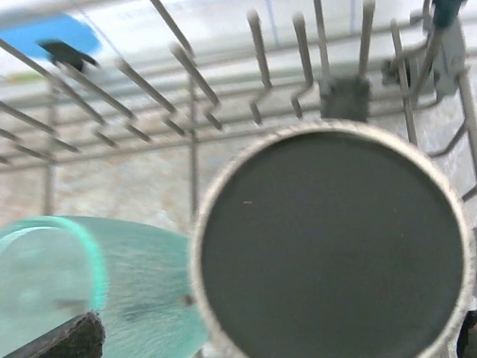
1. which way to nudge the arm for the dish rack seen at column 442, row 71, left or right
right
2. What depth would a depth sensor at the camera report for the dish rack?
~168 mm
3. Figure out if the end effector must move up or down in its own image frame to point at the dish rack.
up
